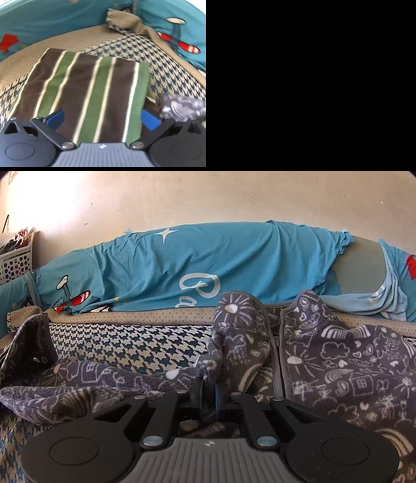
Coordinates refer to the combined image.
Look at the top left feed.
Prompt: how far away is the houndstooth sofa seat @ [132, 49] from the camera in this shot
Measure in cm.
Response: 30.5

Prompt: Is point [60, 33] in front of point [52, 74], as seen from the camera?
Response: No

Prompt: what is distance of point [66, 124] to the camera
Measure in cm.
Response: 16.3

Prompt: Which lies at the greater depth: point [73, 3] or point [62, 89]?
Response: point [73, 3]

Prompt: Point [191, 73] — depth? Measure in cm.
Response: 26.7

